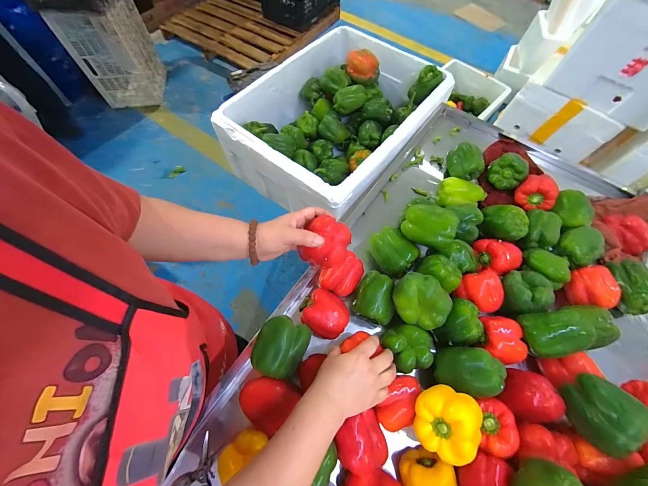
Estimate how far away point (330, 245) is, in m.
0.40
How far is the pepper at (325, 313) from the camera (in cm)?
51.1
